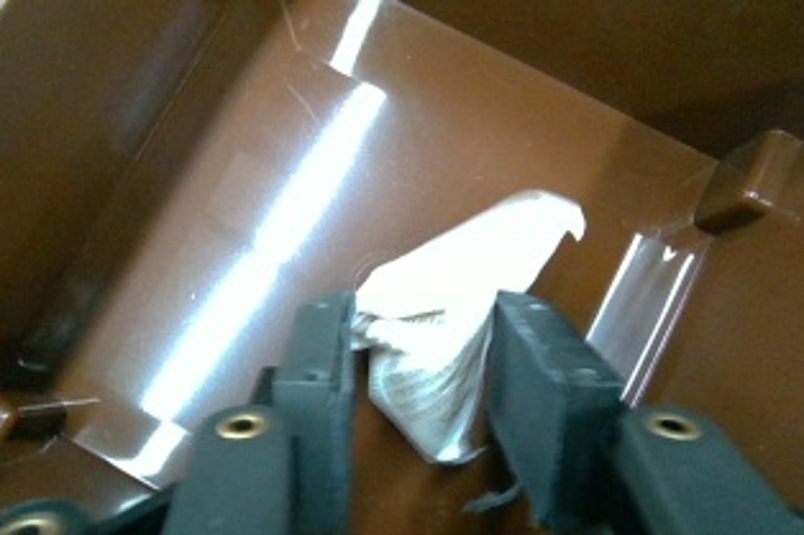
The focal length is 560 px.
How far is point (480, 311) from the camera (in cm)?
9.9
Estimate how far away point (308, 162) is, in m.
0.12
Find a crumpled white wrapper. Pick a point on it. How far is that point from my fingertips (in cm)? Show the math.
Where the fingertips would meet: at (421, 344), depth ≈ 11.4 cm
Crumpled white wrapper: at (459, 318), depth ≈ 9.9 cm
Ahead = object depth - fingertip depth = 9.9 - 11.4 = -1.5 cm
Right of the fingertips ≈ 0.6 cm
Down from the fingertips ≈ -0.5 cm
Straight-line distance = √(ahead² + right² + down²) = √((-1.5)² + 0.6² + (-0.5)²) = 1.7 cm
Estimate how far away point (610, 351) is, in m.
0.12
